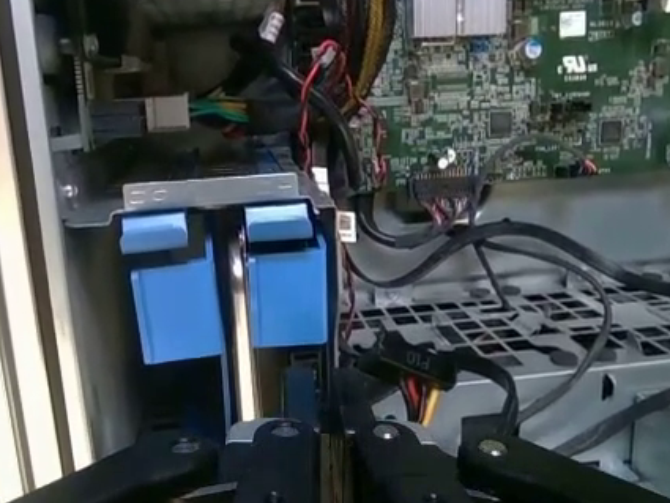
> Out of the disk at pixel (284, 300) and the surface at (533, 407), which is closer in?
disk at pixel (284, 300)
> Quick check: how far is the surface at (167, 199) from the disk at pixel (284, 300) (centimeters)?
4.1
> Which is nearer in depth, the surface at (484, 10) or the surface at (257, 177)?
surface at (257, 177)
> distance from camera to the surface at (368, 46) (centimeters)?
22.8
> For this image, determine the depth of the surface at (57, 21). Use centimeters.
15.1
